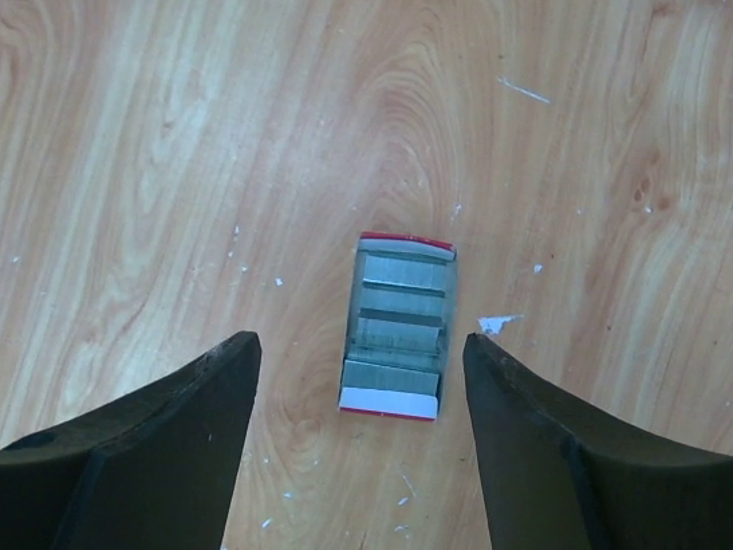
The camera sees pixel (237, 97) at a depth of 8 inches.
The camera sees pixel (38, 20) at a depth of 8 inches.
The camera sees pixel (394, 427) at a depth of 8 inches.
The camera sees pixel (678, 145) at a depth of 8 inches.
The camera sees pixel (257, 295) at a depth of 8 inches.
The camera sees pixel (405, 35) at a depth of 8 inches.
